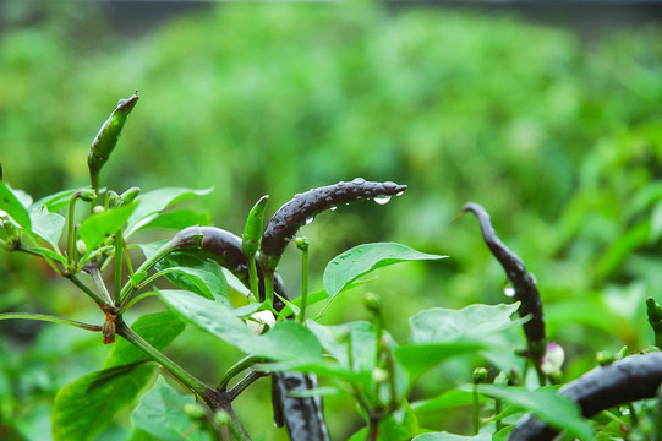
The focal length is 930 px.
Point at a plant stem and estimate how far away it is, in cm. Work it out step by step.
Position in the image: (162, 359)
Endpoints: (115, 322), (206, 395)
Size in the image = sqrt((206 - 115)^2 + (395 - 322)^2) = 117 px
Real size ≈ 3.5 cm
Distance from the camera = focal length * real size / size in the image = 930 * 3.5 / 117 = 27.8 cm
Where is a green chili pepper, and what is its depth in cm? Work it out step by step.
Position in the image: (108, 139)
Endpoints: (92, 186), (136, 92)
Size in the image = sqrt((136 - 92)^2 + (186 - 92)^2) = 104 px
Real size ≈ 3.3 cm
Distance from the camera = focal length * real size / size in the image = 930 * 3.3 / 104 = 29.5 cm
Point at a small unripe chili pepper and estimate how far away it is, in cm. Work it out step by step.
Position in the image: (518, 283)
Endpoints: (476, 203), (539, 369)
Size in the image = sqrt((539 - 476)^2 + (369 - 203)^2) = 178 px
Real size ≈ 6.2 cm
Distance from the camera = focal length * real size / size in the image = 930 * 6.2 / 178 = 32.4 cm
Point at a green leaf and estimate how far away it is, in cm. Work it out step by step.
Position in the image: (238, 330)
Endpoints: (159, 294), (321, 355)
Size in the image = sqrt((321 - 159)^2 + (355 - 294)^2) = 173 px
Real size ≈ 4.7 cm
Distance from the camera = focal length * real size / size in the image = 930 * 4.7 / 173 = 25.3 cm
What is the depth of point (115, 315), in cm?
29.0
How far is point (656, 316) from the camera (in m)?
0.277
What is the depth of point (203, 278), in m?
0.289
